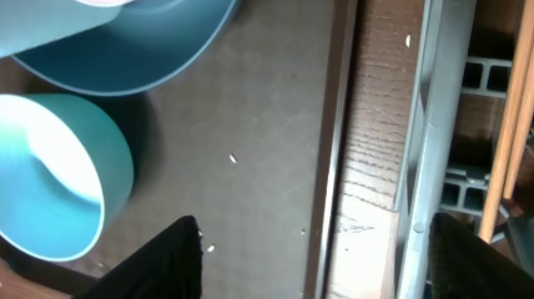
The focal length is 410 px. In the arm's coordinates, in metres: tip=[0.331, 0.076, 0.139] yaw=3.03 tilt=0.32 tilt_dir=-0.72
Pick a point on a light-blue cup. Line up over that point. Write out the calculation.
Light-blue cup: at (44, 148)
Where the gripper would land: (375, 102)
Gap right in the image ≈ -0.252 m
Gap up in the image ≈ -0.056 m
Image right, in the arm's axes = (cos(yaw), sin(yaw)) = (cos(3.03), sin(3.03)) = (-0.994, 0.111)
Image up, in the arm's axes = (-sin(yaw), cos(yaw)) = (-0.111, -0.994)
Move = gap right × image right + gap up × image up = -0.252 × (-0.994, 0.111) + (-0.056) × (-0.111, -0.994) = (0.257, 0.028) m
New position = tip + move = (0.331, 0.076) + (0.257, 0.028) = (0.588, 0.104) m
Length of the move = √(0.257² + 0.028²) = 0.259 m
Lined up before moving (within 0.02 m)? 0.259 ≥ 0.02, so no
